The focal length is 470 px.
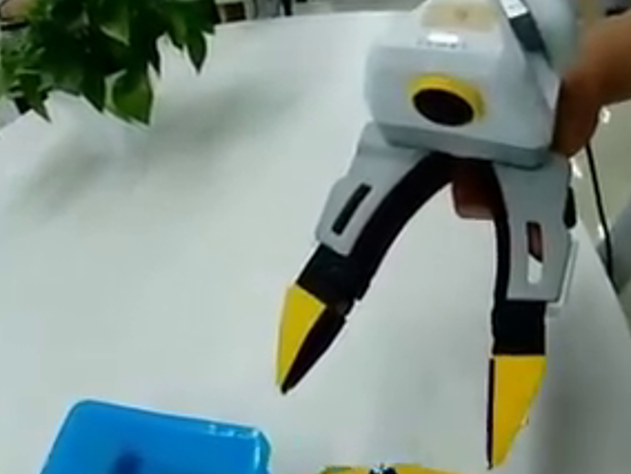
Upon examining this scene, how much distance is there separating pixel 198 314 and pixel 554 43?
1.034 feet

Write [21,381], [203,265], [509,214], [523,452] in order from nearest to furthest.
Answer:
[509,214] < [523,452] < [21,381] < [203,265]

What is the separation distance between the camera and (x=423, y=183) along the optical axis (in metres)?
0.214

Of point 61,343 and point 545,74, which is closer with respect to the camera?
point 545,74

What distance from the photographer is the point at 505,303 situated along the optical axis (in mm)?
177

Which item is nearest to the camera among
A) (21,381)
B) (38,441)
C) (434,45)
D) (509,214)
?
(434,45)

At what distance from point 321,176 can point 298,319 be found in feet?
1.121

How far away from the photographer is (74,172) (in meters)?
0.653

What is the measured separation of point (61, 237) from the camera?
0.500m

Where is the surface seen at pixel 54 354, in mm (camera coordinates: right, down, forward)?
(-224, 95, 344)

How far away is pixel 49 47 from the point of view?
518 millimetres

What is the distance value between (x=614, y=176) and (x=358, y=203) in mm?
2308

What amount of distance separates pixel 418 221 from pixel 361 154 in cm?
23.1

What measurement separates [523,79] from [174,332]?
30.6 cm

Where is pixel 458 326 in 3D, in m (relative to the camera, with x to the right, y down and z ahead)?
(0.103, 0.064, 0.324)

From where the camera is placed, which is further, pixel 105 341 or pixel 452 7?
pixel 105 341

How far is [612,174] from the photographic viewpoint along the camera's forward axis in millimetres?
2015

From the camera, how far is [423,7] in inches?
6.26

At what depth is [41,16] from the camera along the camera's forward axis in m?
0.510

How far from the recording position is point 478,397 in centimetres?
27.1

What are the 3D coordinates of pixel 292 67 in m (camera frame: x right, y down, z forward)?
(-0.057, -0.366, 0.975)

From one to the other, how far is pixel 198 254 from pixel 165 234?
62 millimetres

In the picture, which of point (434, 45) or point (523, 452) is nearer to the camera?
point (434, 45)
